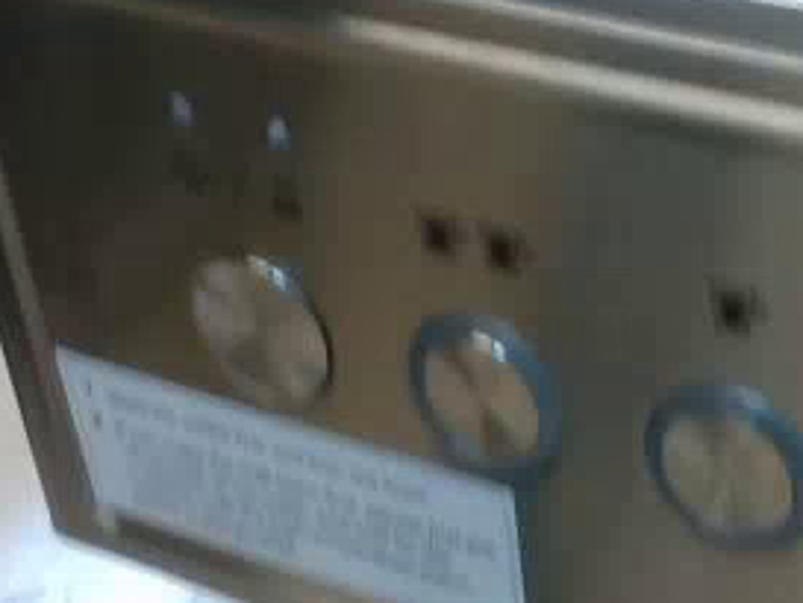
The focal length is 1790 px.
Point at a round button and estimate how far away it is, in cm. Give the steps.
Location: (254, 322)
Edges: (225, 259), (297, 404)
Apparent span = sqrt((297 - 225)^2 + (404 - 259)^2) = 162 px
Real span ≈ 1.9 cm
Distance from the camera = focal length * real span / apparent span = 1790 * 1.9 / 162 = 21.0 cm
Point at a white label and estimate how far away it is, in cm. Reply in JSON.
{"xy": [386, 527], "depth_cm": 21.8}
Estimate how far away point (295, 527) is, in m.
0.227
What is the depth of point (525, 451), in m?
0.199
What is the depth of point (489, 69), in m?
0.173
